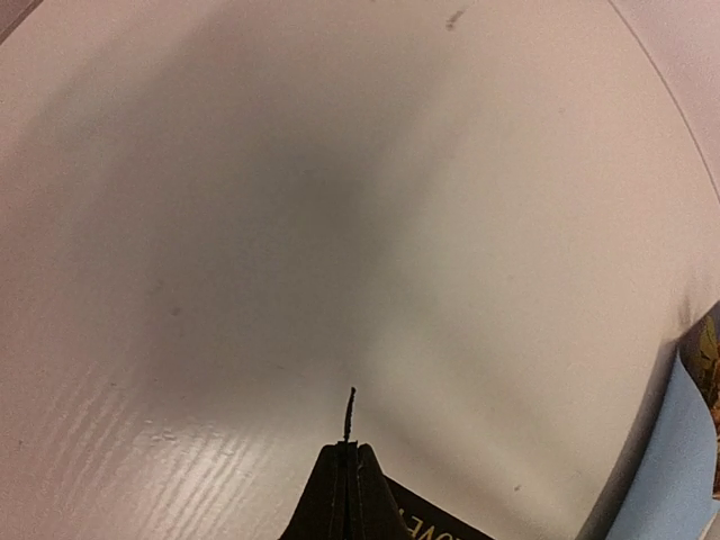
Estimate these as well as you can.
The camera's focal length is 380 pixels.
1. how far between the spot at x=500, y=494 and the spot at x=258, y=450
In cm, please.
13.7 cm
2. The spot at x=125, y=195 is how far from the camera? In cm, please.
12.1 cm
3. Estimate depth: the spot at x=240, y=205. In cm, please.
13.5 cm
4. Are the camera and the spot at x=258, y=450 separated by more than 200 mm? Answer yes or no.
No
